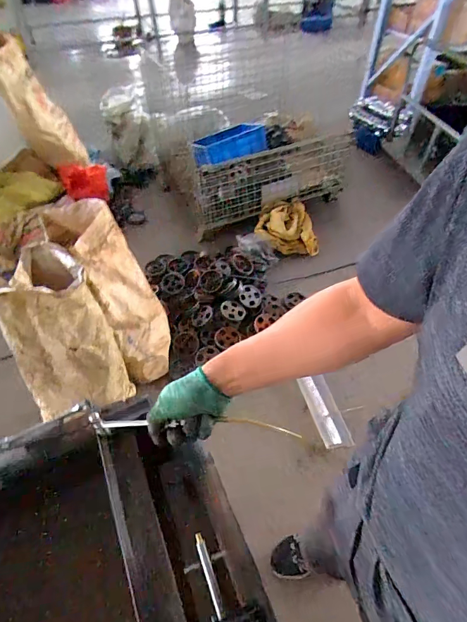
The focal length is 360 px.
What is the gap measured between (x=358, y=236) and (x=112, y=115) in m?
1.69

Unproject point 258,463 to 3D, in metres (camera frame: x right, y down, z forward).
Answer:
(0.092, 0.563, 1.341)

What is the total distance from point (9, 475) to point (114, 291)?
73.5 cm

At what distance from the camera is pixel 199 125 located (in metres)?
2.47

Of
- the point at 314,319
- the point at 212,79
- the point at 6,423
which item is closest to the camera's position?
the point at 314,319

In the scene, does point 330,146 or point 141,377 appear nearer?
point 141,377

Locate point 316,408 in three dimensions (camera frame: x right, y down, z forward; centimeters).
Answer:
(29.9, 35.2, 130.9)

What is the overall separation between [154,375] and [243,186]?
41.65 inches

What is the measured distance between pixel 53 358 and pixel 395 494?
1.05m

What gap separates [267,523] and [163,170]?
1893mm

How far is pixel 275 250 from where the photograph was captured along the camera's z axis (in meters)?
1.91

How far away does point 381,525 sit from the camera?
0.36 m

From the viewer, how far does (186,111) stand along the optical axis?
221.6cm

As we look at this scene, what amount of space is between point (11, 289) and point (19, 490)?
506 millimetres

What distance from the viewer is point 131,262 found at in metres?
1.31

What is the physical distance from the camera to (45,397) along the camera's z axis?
3.904 ft

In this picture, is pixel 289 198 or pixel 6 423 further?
pixel 289 198

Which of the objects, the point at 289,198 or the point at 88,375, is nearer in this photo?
the point at 88,375

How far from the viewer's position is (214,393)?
50.6 centimetres

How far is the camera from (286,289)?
182.3 centimetres

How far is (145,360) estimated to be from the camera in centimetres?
144.7

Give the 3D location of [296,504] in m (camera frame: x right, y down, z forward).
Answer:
(0.231, 0.711, 1.335)

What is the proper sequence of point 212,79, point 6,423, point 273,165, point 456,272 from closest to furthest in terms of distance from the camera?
point 456,272 → point 6,423 → point 273,165 → point 212,79
